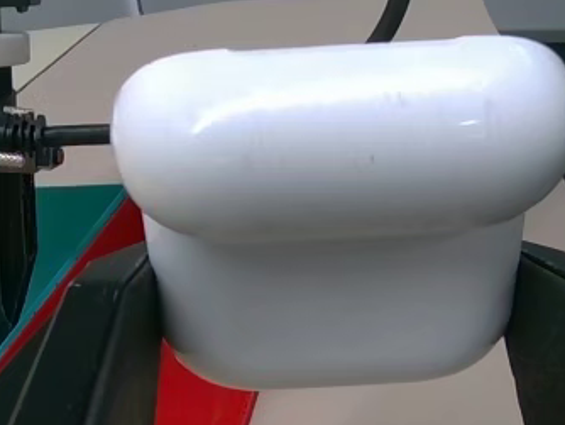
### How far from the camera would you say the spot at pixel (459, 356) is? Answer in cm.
9.0 cm.

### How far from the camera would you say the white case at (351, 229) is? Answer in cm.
7.4 cm.

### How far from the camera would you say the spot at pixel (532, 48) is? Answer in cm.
7.5 cm.

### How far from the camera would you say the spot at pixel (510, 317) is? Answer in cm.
9.3 cm.

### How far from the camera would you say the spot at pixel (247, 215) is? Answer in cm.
7.1 cm.

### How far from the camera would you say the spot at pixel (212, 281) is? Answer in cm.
8.4 cm.

